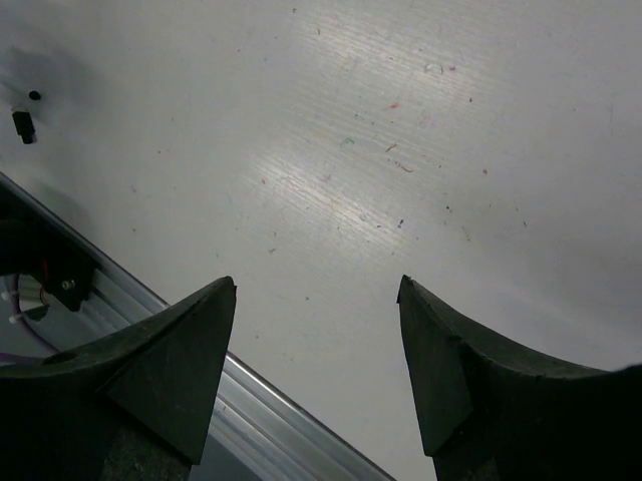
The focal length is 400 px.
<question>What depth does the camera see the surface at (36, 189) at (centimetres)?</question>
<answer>The surface at (36, 189) sits about 44.8 centimetres away.</answer>
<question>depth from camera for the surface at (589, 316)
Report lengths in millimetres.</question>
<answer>Roughly 233 millimetres from the viewpoint.</answer>
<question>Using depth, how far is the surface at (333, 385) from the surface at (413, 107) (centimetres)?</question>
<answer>That's roughly 21.9 centimetres.</answer>
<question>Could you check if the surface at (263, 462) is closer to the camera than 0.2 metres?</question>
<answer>No</answer>
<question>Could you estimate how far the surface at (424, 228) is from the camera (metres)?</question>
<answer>About 0.267 metres from the camera.</answer>
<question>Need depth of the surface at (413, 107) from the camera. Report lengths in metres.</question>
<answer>The surface at (413, 107) sits about 0.258 metres away.</answer>
